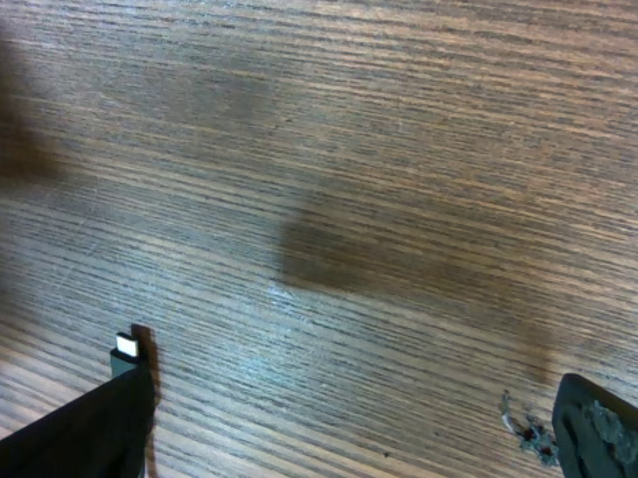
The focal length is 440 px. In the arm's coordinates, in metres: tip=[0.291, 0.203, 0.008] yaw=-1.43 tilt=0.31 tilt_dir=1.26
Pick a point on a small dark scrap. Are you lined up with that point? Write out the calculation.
Small dark scrap: at (537, 437)
Spot straight below the gripper: (377, 345)
Offset right in the picture ≈ 0.041 m
Offset up in the picture ≈ -0.019 m
Picture right, in the arm's axes = (cos(yaw), sin(yaw)) = (cos(-1.43), sin(-1.43)) = (0.140, -0.990)
Picture up, in the arm's axes = (-sin(yaw), cos(yaw)) = (0.990, 0.140)
Move = offset right × picture right + offset up × picture up = 0.041 × (0.140, -0.990) + (-0.019) × (0.990, 0.140) = (-0.013, -0.043) m
New position = tip + move = (0.291, 0.203) + (-0.013, -0.043) = (0.278, 0.160) m
Length of the move = √((-0.013)² + (-0.043)²) = 0.045 m
Lined up (within 0.02 m)? 0.045 ≥ 0.02, so no
